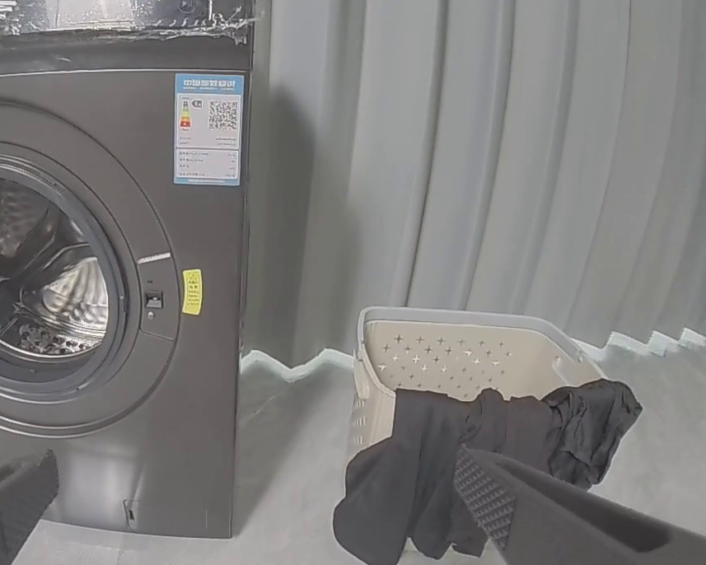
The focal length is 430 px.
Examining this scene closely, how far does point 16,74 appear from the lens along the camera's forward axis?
312 mm

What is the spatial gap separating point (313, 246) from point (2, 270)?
2.303 ft

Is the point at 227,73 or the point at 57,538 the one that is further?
the point at 57,538

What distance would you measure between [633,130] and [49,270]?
156.8 cm

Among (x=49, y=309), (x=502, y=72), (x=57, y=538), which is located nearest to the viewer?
(x=57, y=538)

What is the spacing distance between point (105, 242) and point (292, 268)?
65.2cm

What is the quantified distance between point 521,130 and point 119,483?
1174 millimetres

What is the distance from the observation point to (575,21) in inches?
38.22

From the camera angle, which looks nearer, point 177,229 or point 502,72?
point 177,229

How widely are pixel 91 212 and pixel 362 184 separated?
29.63 inches

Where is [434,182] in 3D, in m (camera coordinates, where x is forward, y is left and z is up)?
(1.099, -0.214, 0.253)

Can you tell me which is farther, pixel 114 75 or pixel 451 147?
pixel 451 147

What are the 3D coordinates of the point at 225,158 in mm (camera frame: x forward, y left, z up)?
(402, 125, 124)

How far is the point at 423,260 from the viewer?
1.178 metres

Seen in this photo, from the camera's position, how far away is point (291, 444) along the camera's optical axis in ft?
3.000

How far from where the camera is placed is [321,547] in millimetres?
698

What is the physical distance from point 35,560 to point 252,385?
2.123 ft

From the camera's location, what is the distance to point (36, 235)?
0.655 m

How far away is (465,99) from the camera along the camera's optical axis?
1004 millimetres

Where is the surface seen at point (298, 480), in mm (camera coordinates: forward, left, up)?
(825, 96, -400)

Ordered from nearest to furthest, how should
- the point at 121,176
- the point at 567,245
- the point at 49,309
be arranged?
the point at 121,176 → the point at 49,309 → the point at 567,245

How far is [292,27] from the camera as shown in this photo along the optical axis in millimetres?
854

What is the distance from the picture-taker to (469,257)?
3.738 ft
